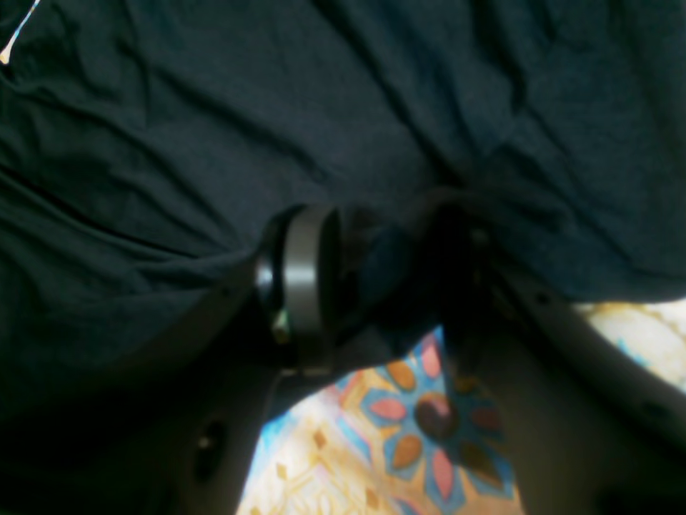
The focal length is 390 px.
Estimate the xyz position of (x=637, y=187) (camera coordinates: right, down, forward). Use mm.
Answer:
(77, -18, 95)

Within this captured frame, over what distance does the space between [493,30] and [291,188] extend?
9.3 centimetres

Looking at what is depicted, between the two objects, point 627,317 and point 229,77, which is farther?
point 229,77

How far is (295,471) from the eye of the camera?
19.0cm

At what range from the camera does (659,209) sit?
0.303 feet

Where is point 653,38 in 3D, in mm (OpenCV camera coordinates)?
(86, -61, 100)

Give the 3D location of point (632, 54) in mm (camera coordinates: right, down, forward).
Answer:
(77, -54, 96)

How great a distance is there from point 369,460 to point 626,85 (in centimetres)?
16.2

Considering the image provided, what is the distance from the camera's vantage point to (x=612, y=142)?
98mm

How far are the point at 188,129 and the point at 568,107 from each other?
170 mm

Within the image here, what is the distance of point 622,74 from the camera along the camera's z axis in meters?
0.097

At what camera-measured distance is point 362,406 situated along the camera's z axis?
0.550 ft

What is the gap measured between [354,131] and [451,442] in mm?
123

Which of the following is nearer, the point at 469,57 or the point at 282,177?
the point at 469,57

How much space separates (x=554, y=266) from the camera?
106 mm

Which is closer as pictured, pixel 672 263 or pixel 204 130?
pixel 672 263

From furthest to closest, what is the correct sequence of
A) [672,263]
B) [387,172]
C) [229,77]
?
[229,77] > [387,172] > [672,263]

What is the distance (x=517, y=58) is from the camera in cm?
11.1

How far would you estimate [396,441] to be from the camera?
0.519ft

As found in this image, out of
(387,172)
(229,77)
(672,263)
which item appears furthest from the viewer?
(229,77)

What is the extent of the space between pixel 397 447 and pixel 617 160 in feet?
0.426

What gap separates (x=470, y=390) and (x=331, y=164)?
0.100m

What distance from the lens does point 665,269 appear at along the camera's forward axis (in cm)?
9.4
